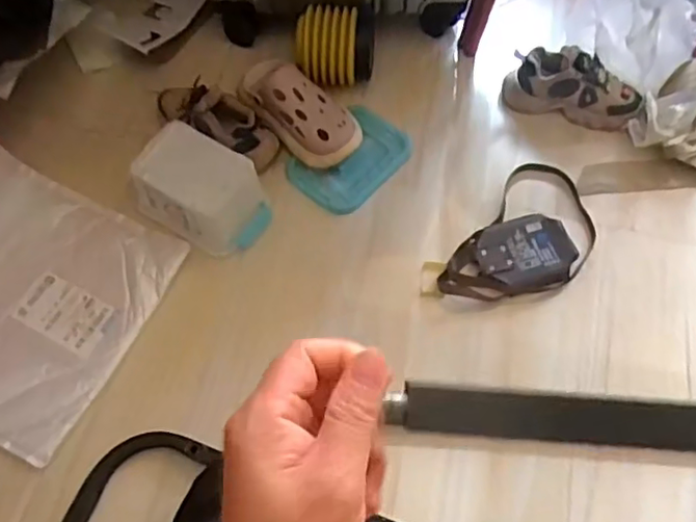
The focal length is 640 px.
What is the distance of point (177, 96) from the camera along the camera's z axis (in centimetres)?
97.8

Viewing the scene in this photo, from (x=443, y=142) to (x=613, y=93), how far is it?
0.872 ft

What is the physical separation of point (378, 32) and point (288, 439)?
96.7 centimetres

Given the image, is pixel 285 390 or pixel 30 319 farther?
pixel 30 319

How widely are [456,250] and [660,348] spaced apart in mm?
290

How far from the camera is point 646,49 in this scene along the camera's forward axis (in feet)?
2.919

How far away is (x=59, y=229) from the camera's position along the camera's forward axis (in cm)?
90.5

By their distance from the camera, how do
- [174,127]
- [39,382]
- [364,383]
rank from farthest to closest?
[174,127] > [39,382] > [364,383]

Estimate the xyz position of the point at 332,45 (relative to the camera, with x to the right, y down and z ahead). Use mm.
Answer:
(-22, -322, 960)

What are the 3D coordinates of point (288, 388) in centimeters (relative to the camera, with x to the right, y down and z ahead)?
(-2.4, 5.2, 26.1)

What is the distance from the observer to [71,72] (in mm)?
1021

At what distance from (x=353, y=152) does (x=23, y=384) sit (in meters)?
0.541

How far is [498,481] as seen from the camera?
29.56 inches

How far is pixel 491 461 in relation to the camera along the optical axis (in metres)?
0.762

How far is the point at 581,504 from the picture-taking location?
29.22 inches

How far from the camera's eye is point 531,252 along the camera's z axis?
87.1 centimetres

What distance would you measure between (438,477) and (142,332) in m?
0.412

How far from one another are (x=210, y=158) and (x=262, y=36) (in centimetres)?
33.7

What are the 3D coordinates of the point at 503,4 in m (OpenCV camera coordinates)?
(0.283, -0.466, 1.171)

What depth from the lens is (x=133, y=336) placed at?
32.69 inches

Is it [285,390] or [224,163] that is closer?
[285,390]

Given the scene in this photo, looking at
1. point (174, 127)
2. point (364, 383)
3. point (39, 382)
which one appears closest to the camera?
point (364, 383)

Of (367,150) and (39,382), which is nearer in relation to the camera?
(39,382)
